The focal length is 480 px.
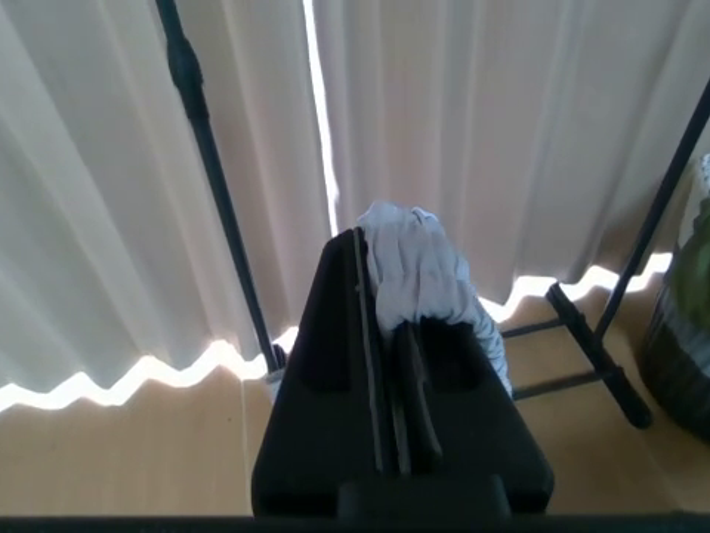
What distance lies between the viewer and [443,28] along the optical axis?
72.8 cm

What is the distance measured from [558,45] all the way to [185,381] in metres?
1.068

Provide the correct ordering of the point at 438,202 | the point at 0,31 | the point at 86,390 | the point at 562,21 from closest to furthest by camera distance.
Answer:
1. the point at 0,31
2. the point at 562,21
3. the point at 438,202
4. the point at 86,390

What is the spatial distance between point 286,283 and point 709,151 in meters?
0.955

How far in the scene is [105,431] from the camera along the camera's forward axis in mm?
1119

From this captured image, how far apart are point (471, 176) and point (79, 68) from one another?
708 mm

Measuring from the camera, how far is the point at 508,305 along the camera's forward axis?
1261mm

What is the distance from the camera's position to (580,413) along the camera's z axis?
107.8cm

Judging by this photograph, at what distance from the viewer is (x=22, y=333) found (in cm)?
101.9

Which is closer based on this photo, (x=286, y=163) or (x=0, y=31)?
(x=0, y=31)

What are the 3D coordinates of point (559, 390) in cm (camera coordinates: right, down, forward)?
(46.6, 28.2, 111.7)

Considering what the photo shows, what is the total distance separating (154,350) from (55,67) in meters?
0.697

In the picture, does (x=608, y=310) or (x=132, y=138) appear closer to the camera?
(x=132, y=138)

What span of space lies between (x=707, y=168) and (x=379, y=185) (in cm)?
62.1

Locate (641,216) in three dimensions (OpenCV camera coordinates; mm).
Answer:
(672, -117, 1157)

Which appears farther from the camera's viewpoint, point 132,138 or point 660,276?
point 660,276

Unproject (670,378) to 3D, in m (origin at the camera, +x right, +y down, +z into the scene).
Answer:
(0.655, 0.232, 1.022)

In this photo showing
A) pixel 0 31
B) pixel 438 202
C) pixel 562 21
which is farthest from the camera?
pixel 438 202

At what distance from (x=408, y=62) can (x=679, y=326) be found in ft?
2.394

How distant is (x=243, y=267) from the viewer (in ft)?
2.435

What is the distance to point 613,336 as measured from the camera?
1191mm

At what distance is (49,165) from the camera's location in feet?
2.498

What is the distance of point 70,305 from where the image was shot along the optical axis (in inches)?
38.99
